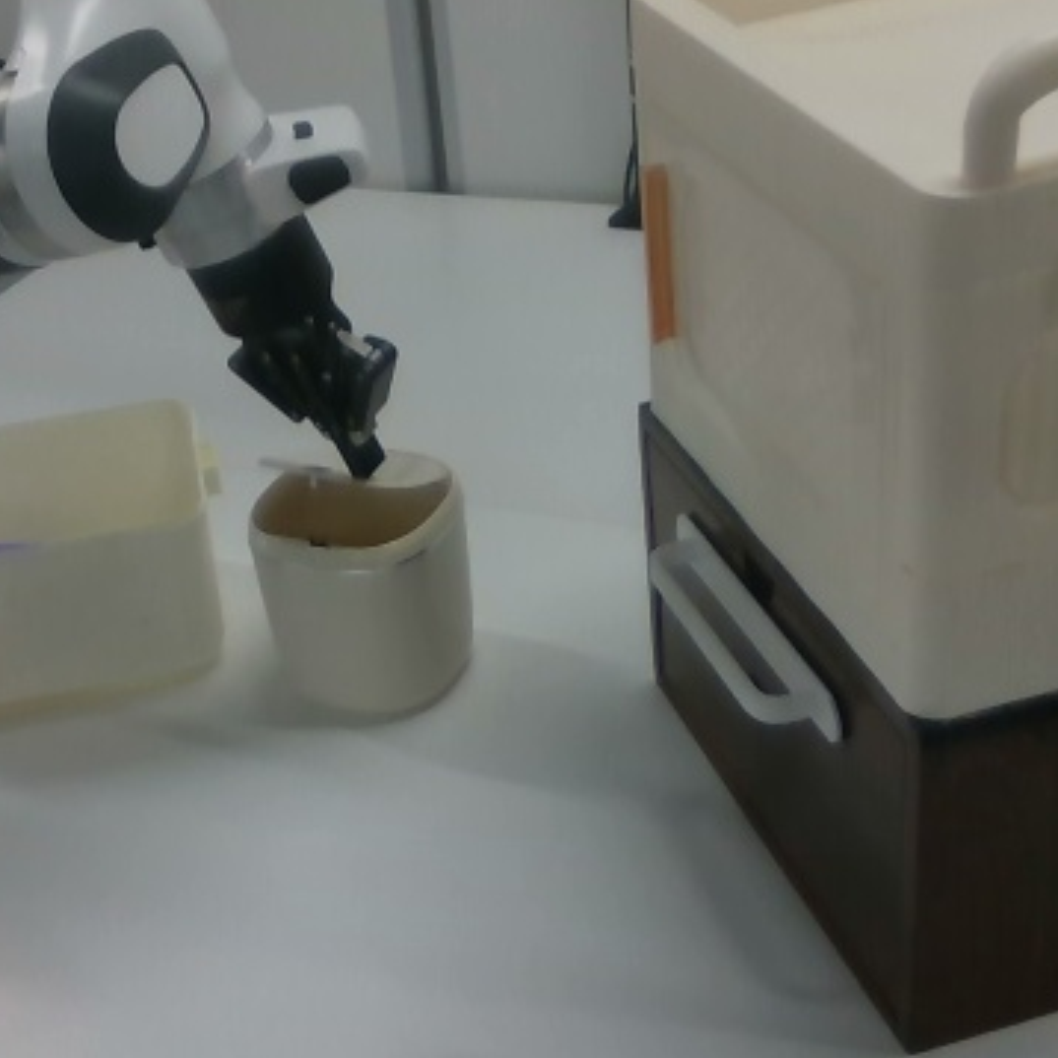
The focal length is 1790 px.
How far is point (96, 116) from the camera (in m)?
0.84
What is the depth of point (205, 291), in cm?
100.6
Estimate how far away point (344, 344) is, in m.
1.02
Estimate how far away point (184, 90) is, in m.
0.89
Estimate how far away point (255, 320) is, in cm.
100.4
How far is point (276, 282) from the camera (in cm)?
99.2
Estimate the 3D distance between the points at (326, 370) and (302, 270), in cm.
6.7
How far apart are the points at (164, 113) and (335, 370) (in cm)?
21.1
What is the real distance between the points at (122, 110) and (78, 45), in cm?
4.3
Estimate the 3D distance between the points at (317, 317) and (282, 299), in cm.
2.5
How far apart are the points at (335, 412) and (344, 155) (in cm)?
16.7
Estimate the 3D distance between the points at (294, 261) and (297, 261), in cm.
0.2
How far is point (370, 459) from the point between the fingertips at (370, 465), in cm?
1.9
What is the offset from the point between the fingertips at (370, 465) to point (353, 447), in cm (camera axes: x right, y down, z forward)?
-1.1, -0.9, -2.3
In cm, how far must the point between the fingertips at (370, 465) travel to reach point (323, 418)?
4.9
